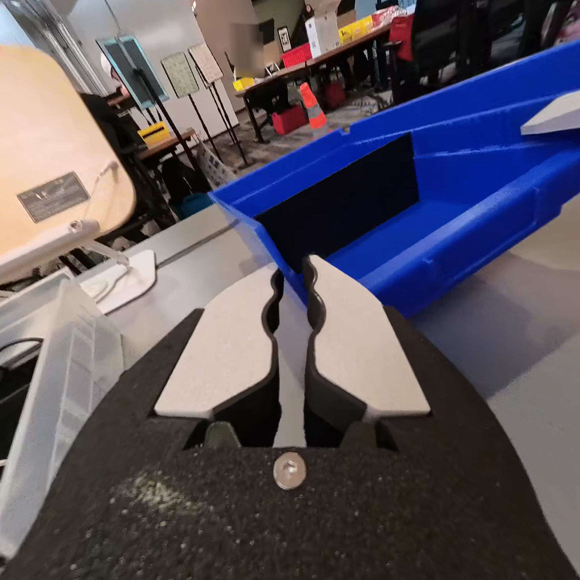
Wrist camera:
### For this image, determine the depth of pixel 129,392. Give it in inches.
Roughly 2.7 in.

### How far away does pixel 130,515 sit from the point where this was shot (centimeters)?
Roughly 4.5 cm.

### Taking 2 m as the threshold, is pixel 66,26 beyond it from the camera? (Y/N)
Y.

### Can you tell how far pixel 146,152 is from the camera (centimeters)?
Roughly 184.4 cm.

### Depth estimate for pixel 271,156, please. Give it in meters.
Roughly 3.368 m.

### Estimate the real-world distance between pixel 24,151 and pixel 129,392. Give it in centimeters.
Roughly 42.5 cm.

